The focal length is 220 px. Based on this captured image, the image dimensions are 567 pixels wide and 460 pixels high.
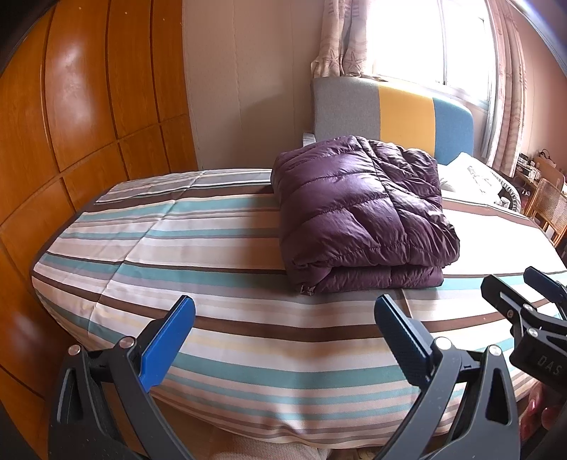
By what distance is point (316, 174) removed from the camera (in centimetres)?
29.4

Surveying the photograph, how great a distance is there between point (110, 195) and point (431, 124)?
1.656 meters

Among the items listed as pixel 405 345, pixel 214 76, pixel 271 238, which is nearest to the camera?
pixel 405 345

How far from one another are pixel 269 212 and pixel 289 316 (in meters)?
0.236

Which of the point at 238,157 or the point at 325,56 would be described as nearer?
the point at 325,56

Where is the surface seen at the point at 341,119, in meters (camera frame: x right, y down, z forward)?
(0.314, -0.632, 1.034)

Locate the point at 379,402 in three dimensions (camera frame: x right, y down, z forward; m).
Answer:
(0.091, 0.159, 0.148)

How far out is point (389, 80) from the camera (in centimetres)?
104.2

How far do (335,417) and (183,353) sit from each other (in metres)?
0.172

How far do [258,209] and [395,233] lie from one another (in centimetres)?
28.2

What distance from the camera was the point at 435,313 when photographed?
21.9 cm

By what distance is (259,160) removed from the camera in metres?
1.537

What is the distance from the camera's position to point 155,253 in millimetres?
344

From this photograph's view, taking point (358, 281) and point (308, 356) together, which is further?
point (358, 281)

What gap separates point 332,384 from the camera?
0.171 m

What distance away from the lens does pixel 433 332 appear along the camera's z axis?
0.199 m

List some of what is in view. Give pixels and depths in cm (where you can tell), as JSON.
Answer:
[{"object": "headboard", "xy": [389, 113], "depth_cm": 97.4}, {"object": "bed", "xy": [219, 269], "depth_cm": 30.6}, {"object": "glossy wooden wardrobe", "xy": [81, 116]}, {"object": "bright window", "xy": [436, 35]}, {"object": "white pillow", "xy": [474, 173]}]

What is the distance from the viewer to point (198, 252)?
33.9 centimetres
